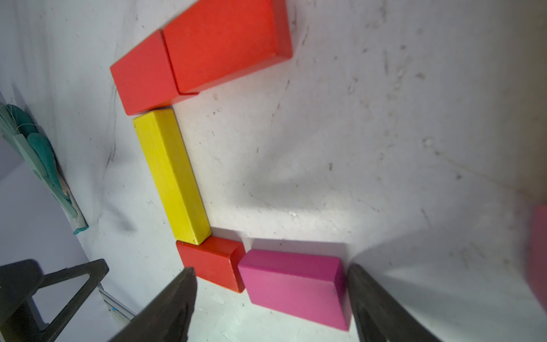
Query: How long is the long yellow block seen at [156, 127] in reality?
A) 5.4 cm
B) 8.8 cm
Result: B
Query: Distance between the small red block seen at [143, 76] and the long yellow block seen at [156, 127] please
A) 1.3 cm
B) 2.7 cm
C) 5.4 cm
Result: B
